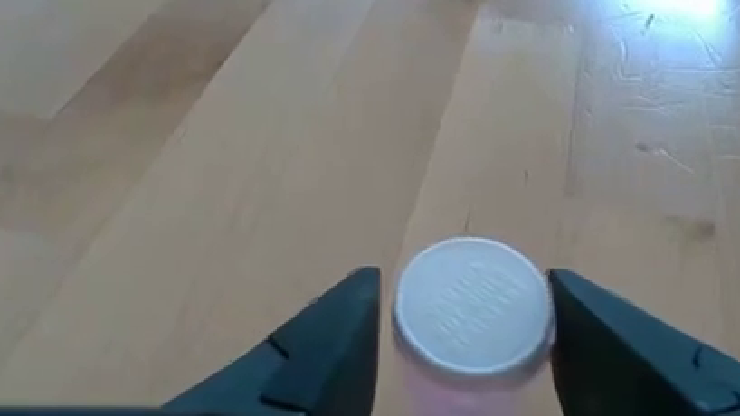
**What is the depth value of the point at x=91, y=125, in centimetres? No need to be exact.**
22 centimetres

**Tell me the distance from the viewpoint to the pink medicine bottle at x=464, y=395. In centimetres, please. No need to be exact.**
9 centimetres

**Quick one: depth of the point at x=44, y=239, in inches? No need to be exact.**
7 inches

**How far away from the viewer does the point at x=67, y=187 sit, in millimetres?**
203 millimetres

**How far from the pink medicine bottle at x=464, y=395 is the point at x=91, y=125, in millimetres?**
185 millimetres

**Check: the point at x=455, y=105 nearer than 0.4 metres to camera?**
yes

